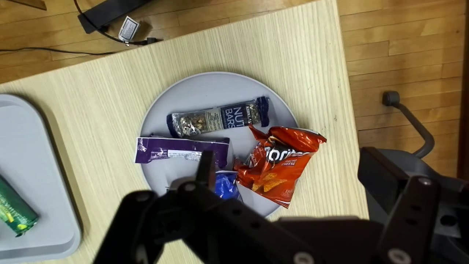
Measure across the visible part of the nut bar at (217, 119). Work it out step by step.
Real size ≈ 15.8 cm
Endpoints: (169, 129), (267, 110)
Size in pixels = √((267 - 169)² + (129 - 110)²) = 100 px
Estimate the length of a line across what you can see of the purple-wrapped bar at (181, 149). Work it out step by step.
Real size ≈ 14.4 cm
Endpoints: (136, 147), (228, 153)
Size in pixels = √((228 - 136)² + (153 - 147)²) = 92 px
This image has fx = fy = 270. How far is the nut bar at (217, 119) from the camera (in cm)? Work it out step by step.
Depth = focal length · real size / size in pixels = 270 · 15.8 / 100 = 42.7 cm
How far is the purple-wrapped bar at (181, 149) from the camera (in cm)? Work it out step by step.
Depth = focal length · real size / size in pixels = 270 · 14.4 / 92 = 42.3 cm
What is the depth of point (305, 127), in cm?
42.4
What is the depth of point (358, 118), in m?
1.13
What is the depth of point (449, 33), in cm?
103.3
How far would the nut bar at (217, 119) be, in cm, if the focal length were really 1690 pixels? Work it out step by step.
Depth = focal length · real size / size in pixels = 1690 · 15.8 / 100 = 267.0 cm
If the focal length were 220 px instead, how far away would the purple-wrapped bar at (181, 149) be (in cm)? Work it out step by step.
Depth = focal length · real size / size in pixels = 220 · 14.4 / 92 = 34.4 cm
